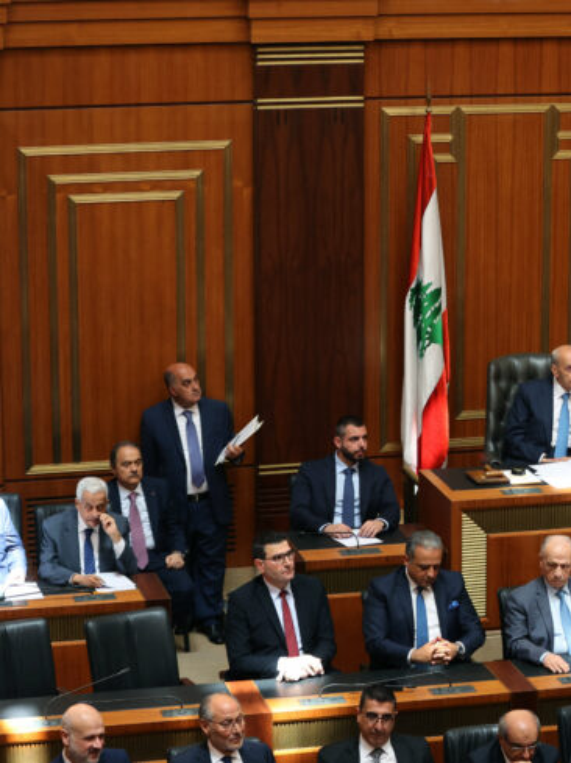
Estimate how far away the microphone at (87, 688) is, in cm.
1564.1
